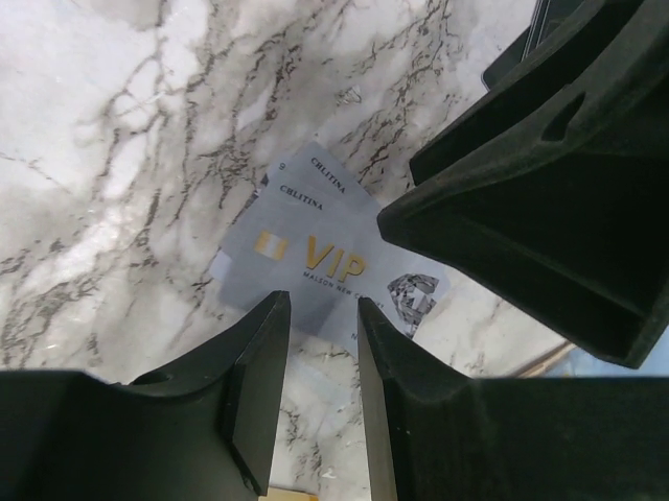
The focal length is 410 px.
Question: remaining TCP advance to the pale silver card seen at (315, 252)?
Answer: about 2.5 cm

